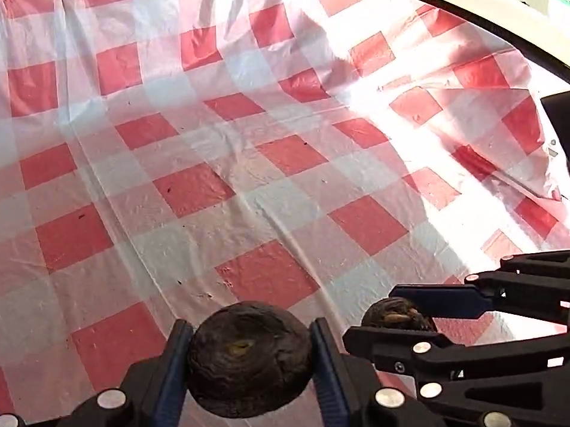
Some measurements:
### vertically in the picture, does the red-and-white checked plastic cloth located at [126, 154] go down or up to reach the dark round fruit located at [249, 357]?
down

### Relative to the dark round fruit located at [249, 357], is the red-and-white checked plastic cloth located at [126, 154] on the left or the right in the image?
left

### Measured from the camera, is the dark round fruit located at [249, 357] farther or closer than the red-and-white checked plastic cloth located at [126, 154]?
closer

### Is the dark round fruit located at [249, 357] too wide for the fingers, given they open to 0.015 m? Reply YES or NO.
YES

